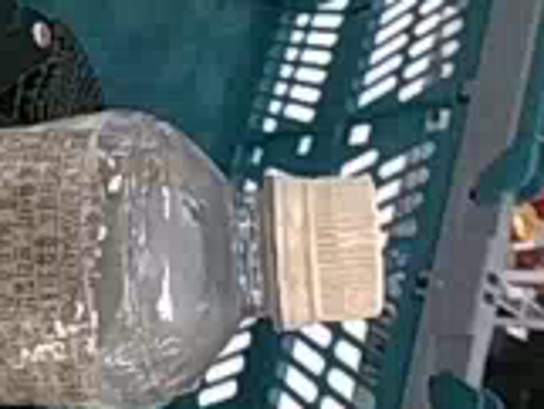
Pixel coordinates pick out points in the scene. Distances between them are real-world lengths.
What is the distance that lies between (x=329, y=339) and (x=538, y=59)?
159 mm

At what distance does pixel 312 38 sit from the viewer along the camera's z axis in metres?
0.468

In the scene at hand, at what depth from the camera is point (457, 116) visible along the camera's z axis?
34.0cm

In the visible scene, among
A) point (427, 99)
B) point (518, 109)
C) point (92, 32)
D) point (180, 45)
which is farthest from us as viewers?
point (180, 45)

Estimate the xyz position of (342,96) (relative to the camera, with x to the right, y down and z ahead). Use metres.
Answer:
(0.041, -0.060, 0.414)

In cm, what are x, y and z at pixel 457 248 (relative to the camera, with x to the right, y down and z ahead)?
(7.9, 1.8, 30.4)

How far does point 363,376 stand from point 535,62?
15.8 centimetres

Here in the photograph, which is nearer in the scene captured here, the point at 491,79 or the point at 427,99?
the point at 491,79

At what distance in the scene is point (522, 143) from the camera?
30.3 centimetres

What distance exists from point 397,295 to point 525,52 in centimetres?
12.2

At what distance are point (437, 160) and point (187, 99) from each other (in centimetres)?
20.3

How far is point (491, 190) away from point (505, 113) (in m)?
0.037

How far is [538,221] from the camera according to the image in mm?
1378

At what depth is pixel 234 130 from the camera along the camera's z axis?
19.71 inches

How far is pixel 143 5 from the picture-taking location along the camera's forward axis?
0.474 meters

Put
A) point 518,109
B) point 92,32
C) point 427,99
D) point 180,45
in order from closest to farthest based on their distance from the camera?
point 518,109 < point 427,99 < point 92,32 < point 180,45

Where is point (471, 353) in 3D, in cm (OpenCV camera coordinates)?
(7.9, 5.9, 28.1)

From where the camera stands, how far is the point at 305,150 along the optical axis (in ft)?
1.411

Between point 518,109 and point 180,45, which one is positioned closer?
point 518,109

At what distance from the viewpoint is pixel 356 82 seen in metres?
0.409

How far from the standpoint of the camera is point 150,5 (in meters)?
0.475

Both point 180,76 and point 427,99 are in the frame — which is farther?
point 180,76

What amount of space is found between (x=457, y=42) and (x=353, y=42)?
8.3 centimetres
